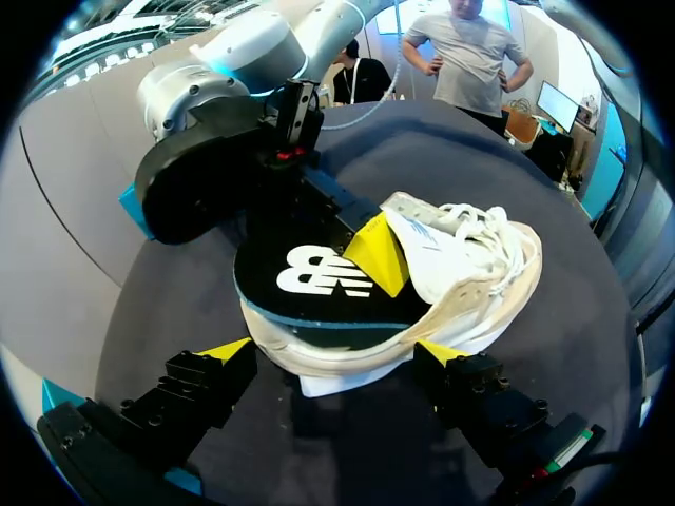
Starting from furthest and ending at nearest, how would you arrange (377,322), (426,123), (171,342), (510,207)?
(426,123)
(510,207)
(171,342)
(377,322)

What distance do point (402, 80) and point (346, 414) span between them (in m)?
2.072

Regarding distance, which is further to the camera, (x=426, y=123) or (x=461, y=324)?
(x=426, y=123)

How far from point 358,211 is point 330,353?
0.247ft

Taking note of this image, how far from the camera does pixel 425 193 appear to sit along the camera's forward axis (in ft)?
1.029

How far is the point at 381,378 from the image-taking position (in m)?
0.172

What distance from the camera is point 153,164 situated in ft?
0.252

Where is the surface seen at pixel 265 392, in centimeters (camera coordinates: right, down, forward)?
(-6.7, 12.9, 17.8)

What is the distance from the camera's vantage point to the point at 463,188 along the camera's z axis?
30.9 cm

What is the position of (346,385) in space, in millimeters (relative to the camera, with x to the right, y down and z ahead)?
(9, 106, 165)

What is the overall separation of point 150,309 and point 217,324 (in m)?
0.170

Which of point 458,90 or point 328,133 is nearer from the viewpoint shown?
point 328,133

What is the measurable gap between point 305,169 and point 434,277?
3.49 inches

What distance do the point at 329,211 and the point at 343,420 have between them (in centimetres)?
16.7

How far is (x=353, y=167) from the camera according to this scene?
0.397 metres

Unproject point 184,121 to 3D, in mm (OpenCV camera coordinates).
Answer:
(-118, -107, 120)

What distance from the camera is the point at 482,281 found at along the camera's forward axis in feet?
0.351

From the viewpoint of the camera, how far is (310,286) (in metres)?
0.101

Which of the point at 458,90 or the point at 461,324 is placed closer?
the point at 461,324

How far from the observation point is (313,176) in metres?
0.115

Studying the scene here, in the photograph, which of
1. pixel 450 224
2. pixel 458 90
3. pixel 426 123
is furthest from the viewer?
pixel 458 90

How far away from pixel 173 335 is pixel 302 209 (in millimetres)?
267

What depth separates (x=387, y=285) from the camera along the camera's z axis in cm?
11.0
